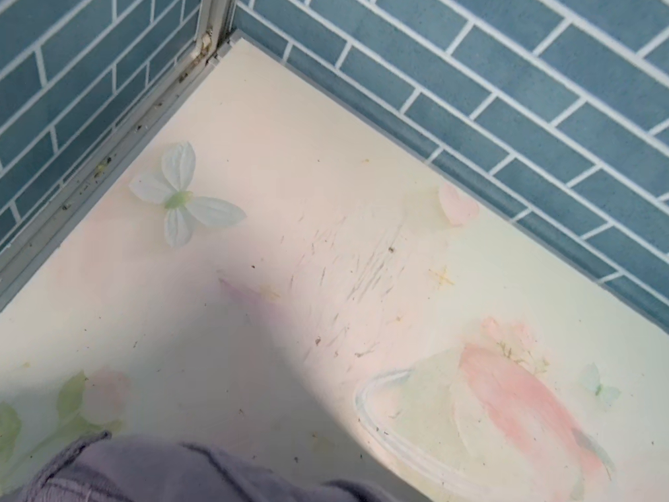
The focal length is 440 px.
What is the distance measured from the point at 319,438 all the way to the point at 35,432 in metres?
0.242

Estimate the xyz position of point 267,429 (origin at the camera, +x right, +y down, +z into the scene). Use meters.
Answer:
(-0.060, 0.147, 0.379)

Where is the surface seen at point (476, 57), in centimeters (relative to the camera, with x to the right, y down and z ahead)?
(12.6, -17.2, 50.1)

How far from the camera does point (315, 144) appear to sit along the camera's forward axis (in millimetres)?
535

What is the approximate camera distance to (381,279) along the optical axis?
0.497 metres

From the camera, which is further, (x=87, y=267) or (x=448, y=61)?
(x=448, y=61)

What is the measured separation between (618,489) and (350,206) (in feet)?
1.236

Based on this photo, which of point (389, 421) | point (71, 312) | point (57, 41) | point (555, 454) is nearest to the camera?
point (57, 41)

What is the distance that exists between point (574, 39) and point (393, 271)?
23.6cm

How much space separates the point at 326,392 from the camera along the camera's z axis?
0.418 metres

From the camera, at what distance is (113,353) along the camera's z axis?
344 millimetres

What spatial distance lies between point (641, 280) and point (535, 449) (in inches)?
9.03

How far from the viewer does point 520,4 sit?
46.0cm

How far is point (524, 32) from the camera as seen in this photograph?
18.68 inches

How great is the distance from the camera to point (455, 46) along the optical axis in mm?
501

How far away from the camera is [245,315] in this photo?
1.352 feet

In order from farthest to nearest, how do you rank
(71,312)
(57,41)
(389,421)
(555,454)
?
1. (555,454)
2. (389,421)
3. (71,312)
4. (57,41)

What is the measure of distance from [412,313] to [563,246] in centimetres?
22.1

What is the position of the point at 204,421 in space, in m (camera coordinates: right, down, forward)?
(-0.110, 0.137, 0.356)

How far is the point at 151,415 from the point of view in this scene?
0.339 metres

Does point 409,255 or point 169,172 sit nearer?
point 169,172

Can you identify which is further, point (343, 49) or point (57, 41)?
point (343, 49)

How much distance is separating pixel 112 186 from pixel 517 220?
0.470m
